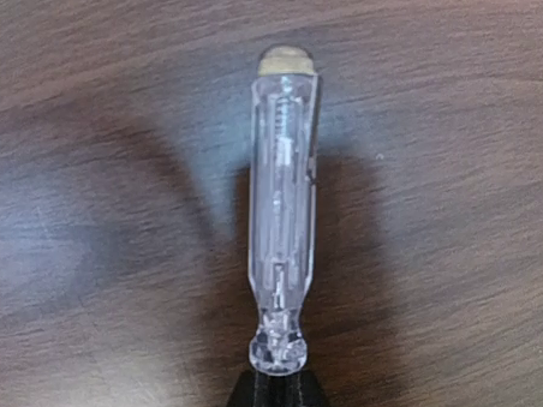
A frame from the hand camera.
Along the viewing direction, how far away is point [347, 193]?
about 98 millimeters
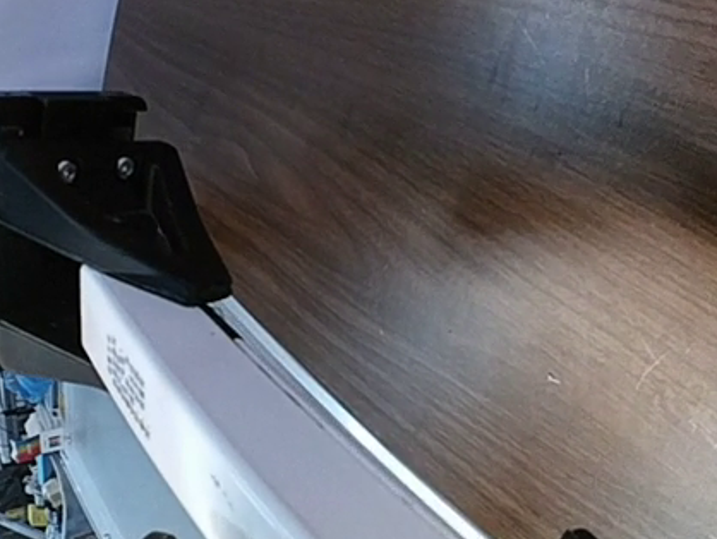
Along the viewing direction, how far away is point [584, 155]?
about 206 millimeters
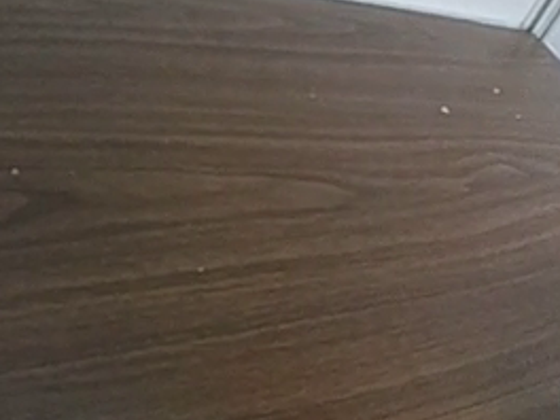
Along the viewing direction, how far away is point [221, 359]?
about 321 millimeters
